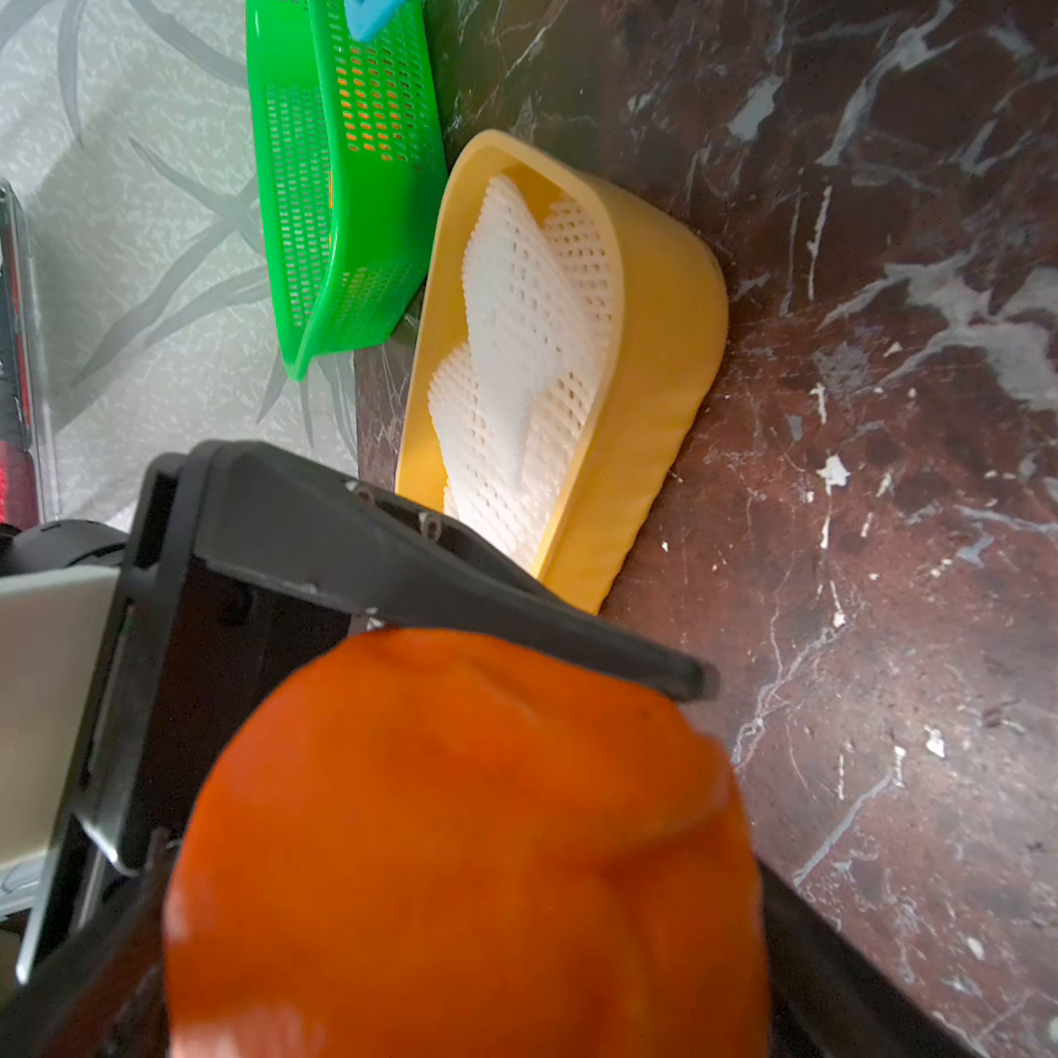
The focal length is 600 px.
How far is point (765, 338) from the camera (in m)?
0.217
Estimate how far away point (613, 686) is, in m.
0.077
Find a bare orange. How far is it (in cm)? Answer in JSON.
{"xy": [466, 825], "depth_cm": 6.1}
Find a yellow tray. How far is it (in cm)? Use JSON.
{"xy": [659, 385], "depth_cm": 21.4}
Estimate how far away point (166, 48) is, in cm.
63.0
